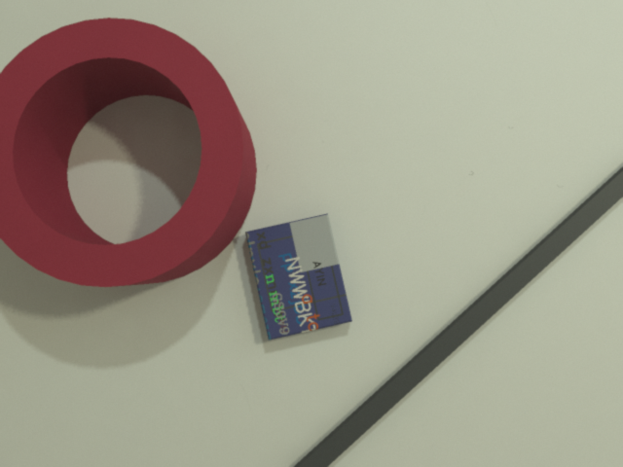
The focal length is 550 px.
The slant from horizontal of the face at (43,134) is 90 degrees.
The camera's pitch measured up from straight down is 4 degrees.
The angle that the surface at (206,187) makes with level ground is 0 degrees.
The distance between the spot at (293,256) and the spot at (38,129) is 124mm.
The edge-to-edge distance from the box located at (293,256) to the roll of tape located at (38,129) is 4mm.
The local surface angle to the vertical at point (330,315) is 90 degrees.
